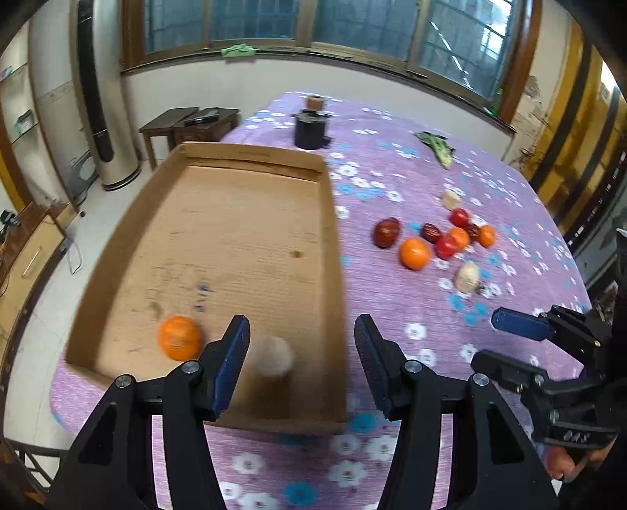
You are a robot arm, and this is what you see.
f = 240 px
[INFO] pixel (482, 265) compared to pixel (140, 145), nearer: Pixel (482, 265).
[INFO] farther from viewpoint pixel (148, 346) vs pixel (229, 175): Pixel (229, 175).
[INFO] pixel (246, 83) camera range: 114.4 centimeters.
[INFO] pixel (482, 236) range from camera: 28.2 centimeters.
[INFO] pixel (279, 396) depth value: 15.5 centimeters.
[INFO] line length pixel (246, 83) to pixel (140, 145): 109.6 centimeters.
